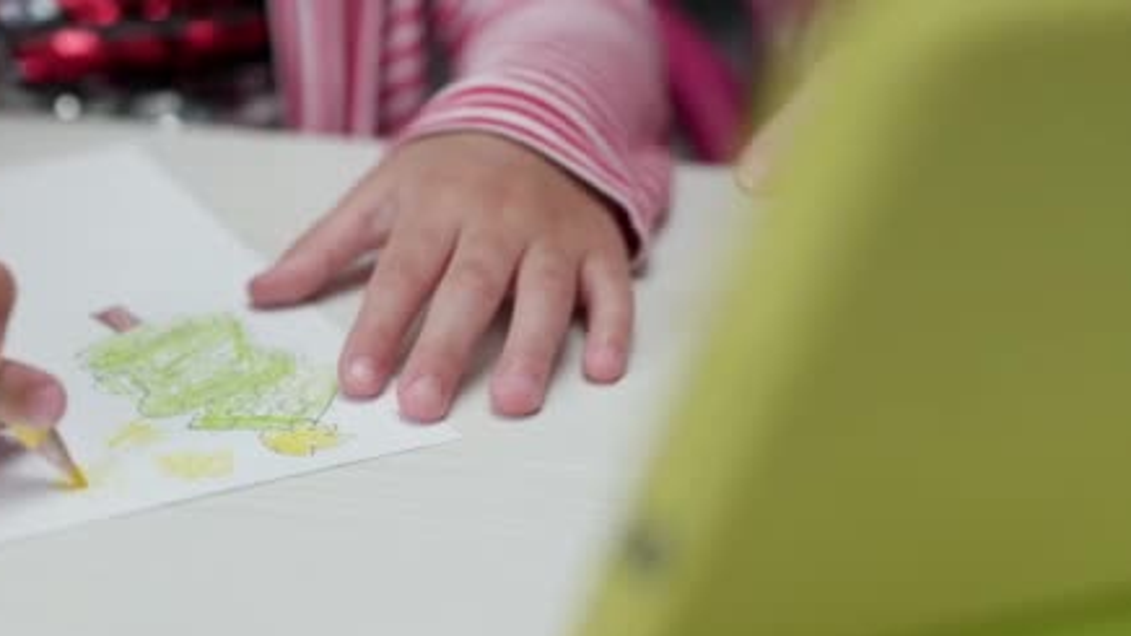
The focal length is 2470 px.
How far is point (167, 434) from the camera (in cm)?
60.3
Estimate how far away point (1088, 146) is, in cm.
36.2
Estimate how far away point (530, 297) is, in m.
0.65
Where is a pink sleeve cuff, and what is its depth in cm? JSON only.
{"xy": [559, 146], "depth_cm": 70.5}
